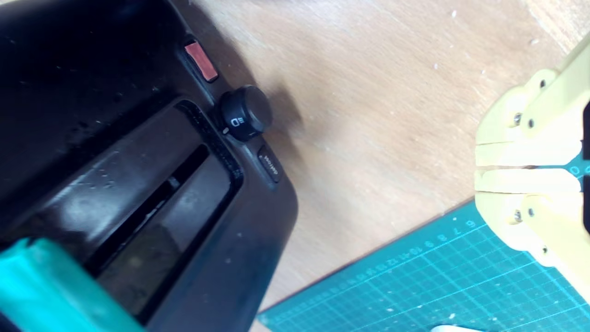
Determine whether point (171,79) is located at a distance greater than 10 centimeters from the camera. (Y/N)
Answer:
Y
Depth of point (348,253) from the viewer? (Unit: centimeters)
Answer:
Around 37.1 centimeters.
Please report the distance between the lens and point (133,85). (Unit: centimeters)
Answer:
Close to 18.4 centimeters.
Give the depth of point (180,96) relative to the camera. (Unit: centimeters)
Answer:
I'd estimate 20.5 centimeters.
At what distance from the camera does point (408,314) appear? (Unit: centimeters)
Answer:
Point (408,314) sits about 39.0 centimeters away.
Compute the depth of point (469,301) in camera coordinates. (Unit: centimeters)
Answer:
Close to 34.8 centimeters.
What is the distance between the camera and point (81,77)? (Unit: centimeters)
Answer:
It's about 16.2 centimeters away.
